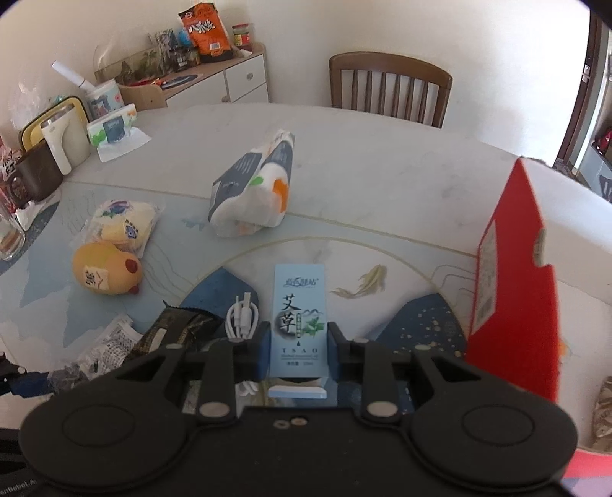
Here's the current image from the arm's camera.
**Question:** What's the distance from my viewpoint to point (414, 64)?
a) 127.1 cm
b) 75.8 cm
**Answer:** b

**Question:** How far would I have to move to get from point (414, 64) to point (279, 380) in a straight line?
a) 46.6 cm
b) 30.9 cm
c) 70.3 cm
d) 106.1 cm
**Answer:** d

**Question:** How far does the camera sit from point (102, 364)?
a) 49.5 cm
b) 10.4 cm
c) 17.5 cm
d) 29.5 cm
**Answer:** c

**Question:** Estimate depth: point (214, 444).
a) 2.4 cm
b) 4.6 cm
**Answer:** b

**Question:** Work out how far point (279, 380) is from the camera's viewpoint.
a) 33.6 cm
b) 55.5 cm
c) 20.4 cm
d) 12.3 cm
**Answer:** d

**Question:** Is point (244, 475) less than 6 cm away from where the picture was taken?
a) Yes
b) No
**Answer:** a

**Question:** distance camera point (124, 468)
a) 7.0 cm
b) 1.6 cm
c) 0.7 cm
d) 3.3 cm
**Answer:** d

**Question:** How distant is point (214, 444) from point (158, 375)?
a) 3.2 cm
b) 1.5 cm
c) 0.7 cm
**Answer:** a

